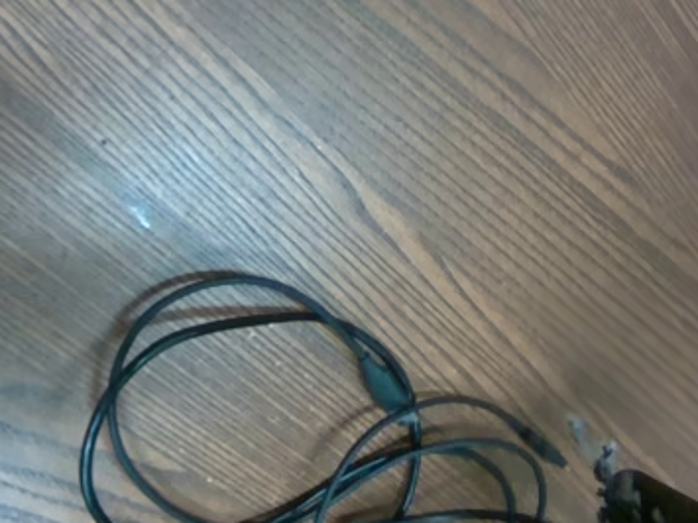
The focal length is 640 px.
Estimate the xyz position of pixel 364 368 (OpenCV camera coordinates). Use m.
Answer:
(0.007, 0.056, 0.333)

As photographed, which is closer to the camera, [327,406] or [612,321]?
[327,406]

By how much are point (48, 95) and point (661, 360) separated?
1.301 feet

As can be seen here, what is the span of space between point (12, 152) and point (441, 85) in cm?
20.7

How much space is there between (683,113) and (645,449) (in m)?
0.22

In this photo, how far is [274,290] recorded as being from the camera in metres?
0.31

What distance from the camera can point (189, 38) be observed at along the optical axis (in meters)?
0.28

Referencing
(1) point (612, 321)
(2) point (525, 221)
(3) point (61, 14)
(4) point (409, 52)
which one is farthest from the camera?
(1) point (612, 321)

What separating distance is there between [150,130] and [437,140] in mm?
147

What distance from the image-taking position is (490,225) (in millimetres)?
359

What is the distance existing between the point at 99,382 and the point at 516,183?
241 millimetres

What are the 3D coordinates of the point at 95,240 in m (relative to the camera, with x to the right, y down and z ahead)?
(-0.109, -0.009, 0.266)

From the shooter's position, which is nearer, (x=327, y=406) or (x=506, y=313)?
(x=327, y=406)

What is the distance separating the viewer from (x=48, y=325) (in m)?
0.26

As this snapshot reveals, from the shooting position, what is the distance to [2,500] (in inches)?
10.28

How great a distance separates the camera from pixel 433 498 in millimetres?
364

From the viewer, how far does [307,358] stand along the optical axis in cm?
31.8

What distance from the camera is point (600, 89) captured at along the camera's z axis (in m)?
0.38

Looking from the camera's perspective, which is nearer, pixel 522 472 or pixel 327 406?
pixel 327 406

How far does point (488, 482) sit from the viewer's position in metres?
0.38

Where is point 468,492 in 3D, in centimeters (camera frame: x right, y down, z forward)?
(6.9, 13.4, 37.4)

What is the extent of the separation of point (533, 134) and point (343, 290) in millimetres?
142

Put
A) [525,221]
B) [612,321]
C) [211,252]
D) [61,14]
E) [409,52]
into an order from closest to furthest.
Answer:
[61,14], [211,252], [409,52], [525,221], [612,321]
